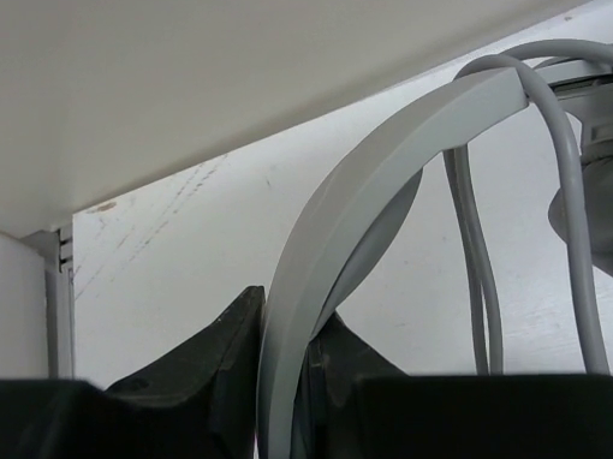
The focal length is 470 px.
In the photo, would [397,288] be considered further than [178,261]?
No

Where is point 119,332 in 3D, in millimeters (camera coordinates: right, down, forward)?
(-226, 124, 564)

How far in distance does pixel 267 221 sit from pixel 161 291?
0.154 meters

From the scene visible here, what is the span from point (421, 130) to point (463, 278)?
385 millimetres

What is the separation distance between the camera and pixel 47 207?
633 millimetres

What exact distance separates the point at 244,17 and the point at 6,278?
0.488 metres

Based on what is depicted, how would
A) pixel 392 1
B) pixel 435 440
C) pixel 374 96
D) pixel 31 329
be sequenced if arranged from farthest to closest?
pixel 31 329
pixel 374 96
pixel 392 1
pixel 435 440

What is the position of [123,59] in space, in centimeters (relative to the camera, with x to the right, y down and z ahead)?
(-17.7, -16.4, 46.0)

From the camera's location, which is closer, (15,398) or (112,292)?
(15,398)

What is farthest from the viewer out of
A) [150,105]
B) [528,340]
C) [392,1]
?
[150,105]

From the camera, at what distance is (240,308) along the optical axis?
12.2 centimetres

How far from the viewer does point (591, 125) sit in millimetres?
137

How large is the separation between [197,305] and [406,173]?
1.563 ft

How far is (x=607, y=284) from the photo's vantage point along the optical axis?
1.359 feet

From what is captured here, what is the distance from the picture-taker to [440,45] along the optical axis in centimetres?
54.0

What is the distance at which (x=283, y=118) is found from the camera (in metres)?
0.584

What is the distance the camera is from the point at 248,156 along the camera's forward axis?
59.3 centimetres

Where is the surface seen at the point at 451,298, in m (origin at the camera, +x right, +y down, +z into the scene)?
(0.141, 0.067, 0.453)

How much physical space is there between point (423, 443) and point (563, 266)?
0.463 meters

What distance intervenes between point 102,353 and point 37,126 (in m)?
0.269

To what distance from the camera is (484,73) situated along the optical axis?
0.109 metres

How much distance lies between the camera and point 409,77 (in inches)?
22.04

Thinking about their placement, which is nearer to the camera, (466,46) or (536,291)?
(536,291)
